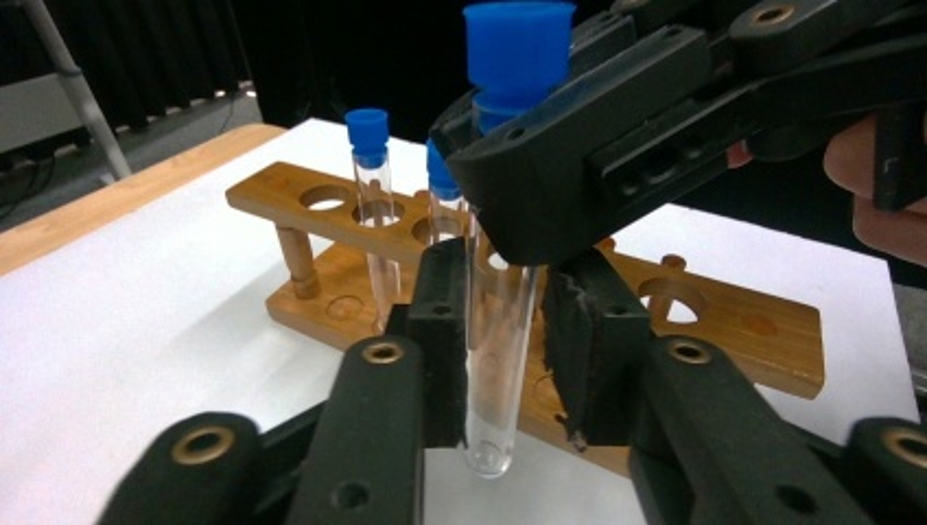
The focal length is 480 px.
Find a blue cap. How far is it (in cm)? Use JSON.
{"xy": [519, 49], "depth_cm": 5.8}
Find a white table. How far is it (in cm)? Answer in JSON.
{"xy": [134, 318], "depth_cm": 27.4}
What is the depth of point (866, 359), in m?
0.249
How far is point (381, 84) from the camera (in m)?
1.218
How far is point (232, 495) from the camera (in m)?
0.051
